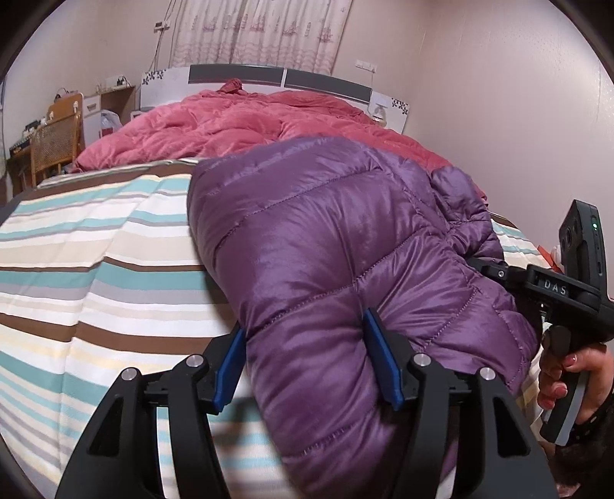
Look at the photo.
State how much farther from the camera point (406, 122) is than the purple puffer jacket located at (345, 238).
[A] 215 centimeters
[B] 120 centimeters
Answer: [A]
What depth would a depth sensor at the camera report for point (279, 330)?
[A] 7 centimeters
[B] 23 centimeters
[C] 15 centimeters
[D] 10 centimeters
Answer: [D]
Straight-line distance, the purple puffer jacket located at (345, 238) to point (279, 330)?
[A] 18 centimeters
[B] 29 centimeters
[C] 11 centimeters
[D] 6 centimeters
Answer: [D]
